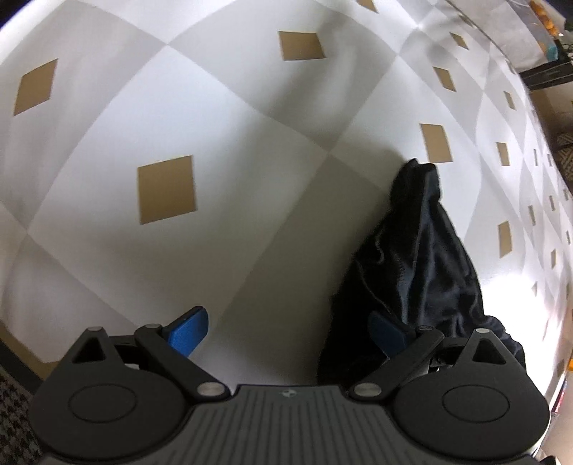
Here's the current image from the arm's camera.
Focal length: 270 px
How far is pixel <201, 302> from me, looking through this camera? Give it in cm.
17.0 cm

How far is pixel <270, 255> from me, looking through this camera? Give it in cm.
18.1 cm

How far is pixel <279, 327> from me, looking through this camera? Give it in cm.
17.7 cm

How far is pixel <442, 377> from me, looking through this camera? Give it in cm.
5.6 cm

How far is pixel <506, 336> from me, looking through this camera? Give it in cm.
22.9 cm

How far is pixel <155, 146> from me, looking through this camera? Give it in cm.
16.7 cm

